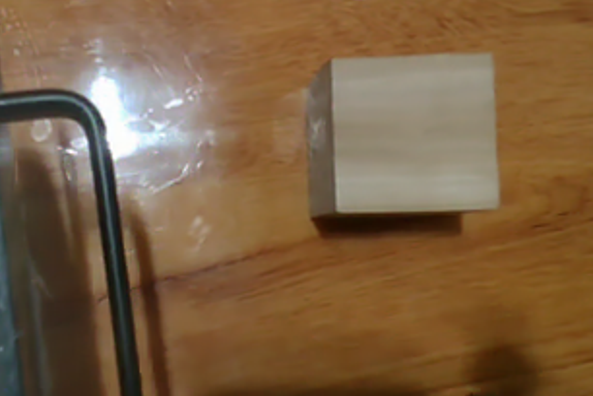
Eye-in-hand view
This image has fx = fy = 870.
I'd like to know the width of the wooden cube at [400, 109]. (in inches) 2.8
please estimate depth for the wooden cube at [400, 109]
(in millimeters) 324
